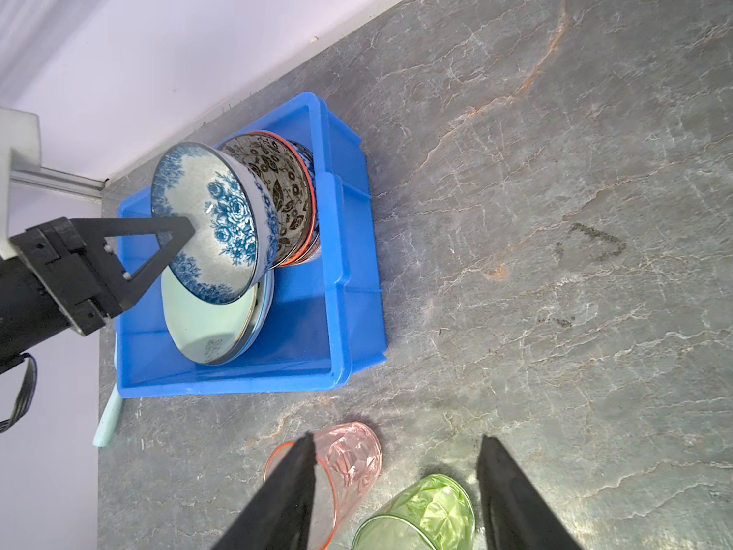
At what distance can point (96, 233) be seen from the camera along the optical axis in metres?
0.250

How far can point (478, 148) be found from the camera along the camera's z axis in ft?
1.015

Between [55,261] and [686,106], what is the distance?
1.458 ft

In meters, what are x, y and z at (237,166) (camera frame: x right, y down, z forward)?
(-0.102, -0.083, 0.277)

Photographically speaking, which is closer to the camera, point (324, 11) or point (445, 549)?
point (445, 549)

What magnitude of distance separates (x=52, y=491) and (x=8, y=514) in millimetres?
53

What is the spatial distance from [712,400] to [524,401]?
0.407ft

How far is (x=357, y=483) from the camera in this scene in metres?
0.300

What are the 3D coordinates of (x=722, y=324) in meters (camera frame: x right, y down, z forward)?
(0.247, 0.032, 0.208)

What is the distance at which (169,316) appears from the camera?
0.490 meters

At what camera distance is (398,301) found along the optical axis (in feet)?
1.141

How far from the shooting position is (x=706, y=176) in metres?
0.216

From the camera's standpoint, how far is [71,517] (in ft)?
2.277

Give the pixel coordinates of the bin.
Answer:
(353,269)

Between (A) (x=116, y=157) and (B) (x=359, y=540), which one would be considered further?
(A) (x=116, y=157)

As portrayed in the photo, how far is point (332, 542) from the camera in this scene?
14.89 inches

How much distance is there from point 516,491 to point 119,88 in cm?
69.5

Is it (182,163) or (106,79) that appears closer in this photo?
(182,163)
